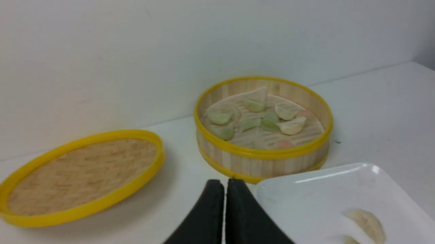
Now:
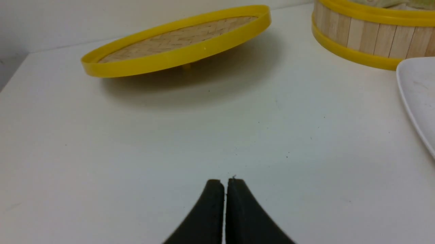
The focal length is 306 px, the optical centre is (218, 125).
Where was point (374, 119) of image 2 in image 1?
hidden
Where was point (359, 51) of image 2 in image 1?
[231, 170]
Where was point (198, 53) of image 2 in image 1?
[107, 203]
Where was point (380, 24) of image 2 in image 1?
[240, 156]
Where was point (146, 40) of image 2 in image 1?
[53, 162]
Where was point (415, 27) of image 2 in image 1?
[262, 159]
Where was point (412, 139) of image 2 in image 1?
out of view
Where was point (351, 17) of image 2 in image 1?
[222, 149]
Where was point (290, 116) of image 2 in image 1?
hidden
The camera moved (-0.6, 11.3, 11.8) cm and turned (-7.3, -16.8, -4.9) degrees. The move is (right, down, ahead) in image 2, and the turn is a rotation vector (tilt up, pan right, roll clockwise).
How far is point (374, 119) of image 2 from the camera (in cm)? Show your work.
Same point in image 1: hidden, so can't triangulate
Estimated depth ≈ 31.8 cm
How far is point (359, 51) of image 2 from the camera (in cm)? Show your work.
Same point in image 1: (231, 170)
Lens distortion: small
Corrected for the turn = (231, 170) rotated by (7.3, 16.8, 4.9) degrees = (322, 137)
Disparity in y = 137 - 51 = 86 px
Pixels from centre = 137 - 125 = 12 px
Depth = (focal length * move down - pixels from centre * move ahead) / disparity = (306 * 11.3 - 12 * 11.8) / 86 = (3457.8 - 141.6) / 86 = 3316.2 / 86 = 38.6 cm
